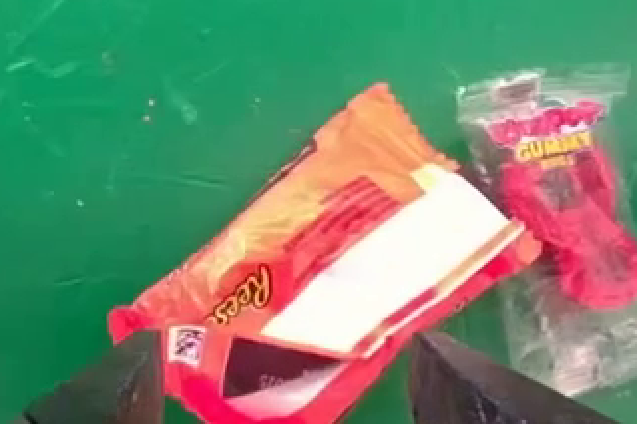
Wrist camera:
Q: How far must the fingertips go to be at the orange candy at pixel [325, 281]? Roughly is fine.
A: 3 centimetres
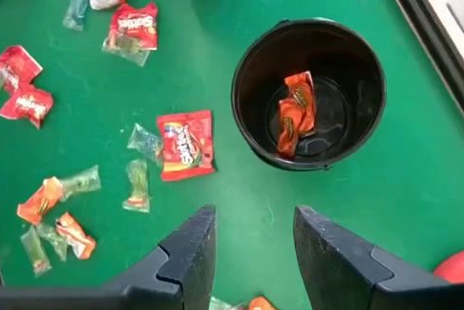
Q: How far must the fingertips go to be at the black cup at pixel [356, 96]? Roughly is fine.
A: 31 centimetres
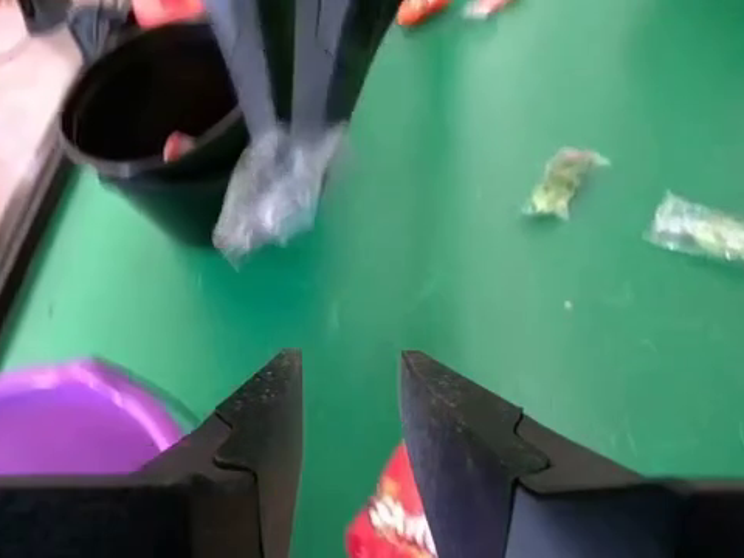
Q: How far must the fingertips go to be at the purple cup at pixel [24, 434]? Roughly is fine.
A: 19 centimetres
